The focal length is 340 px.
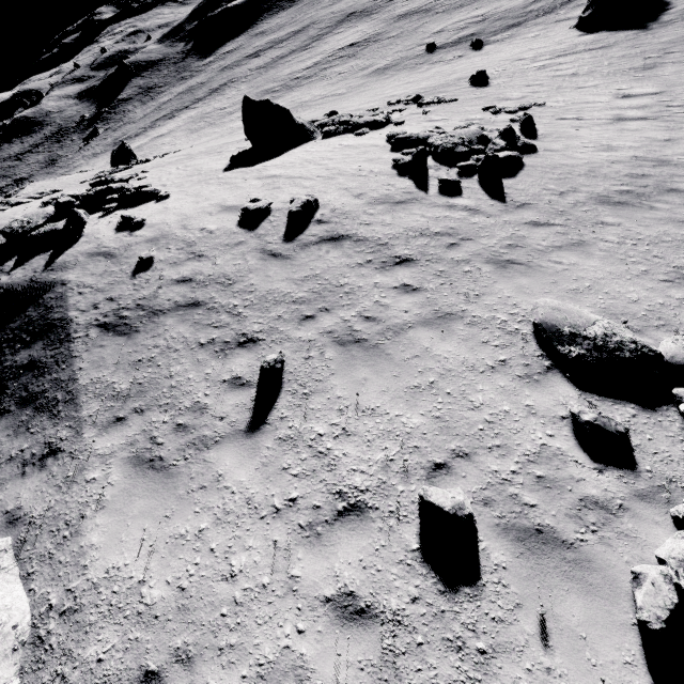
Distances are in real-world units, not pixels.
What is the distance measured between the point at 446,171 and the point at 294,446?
35.0ft

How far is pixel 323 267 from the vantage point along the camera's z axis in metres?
8.66

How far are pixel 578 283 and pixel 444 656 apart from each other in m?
7.07

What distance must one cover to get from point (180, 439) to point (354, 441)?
3.10 meters

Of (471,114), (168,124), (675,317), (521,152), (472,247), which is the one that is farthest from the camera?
(168,124)

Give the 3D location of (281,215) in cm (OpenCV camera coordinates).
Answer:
(-192, -402, 1087)

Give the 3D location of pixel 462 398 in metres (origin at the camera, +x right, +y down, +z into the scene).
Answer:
(2.00, 0.93, 5.69)

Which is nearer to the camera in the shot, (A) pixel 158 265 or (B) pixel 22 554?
(B) pixel 22 554

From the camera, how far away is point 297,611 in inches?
160

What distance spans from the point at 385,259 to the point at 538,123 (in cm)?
1163

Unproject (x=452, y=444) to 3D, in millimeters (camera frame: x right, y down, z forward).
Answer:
(1674, 1545, 5176)

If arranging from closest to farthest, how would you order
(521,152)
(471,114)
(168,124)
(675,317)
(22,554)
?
(22,554) < (675,317) < (521,152) < (471,114) < (168,124)

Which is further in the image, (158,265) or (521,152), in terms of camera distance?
(521,152)

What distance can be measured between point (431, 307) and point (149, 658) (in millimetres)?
6868

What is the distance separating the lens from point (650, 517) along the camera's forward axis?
4270mm

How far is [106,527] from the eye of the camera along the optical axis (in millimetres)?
5113

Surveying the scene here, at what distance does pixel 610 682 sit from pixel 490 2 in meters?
57.3

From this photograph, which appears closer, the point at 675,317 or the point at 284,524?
the point at 284,524

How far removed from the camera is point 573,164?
11117 millimetres

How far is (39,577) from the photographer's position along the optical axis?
16.1 feet

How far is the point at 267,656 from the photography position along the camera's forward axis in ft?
12.6

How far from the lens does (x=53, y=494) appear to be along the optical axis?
579cm

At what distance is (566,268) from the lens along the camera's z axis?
7648mm
